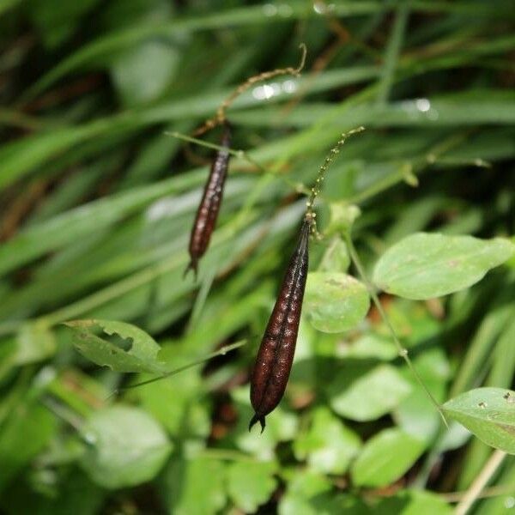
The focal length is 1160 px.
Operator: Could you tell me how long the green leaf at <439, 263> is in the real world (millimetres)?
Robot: 31 millimetres
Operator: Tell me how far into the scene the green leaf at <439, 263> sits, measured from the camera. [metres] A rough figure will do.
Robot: 0.25 metres
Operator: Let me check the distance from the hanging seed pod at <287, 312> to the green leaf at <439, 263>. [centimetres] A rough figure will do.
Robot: 5 centimetres
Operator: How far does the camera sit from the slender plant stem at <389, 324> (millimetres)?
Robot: 244 millimetres
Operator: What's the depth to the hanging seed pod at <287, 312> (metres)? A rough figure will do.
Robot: 0.22 metres
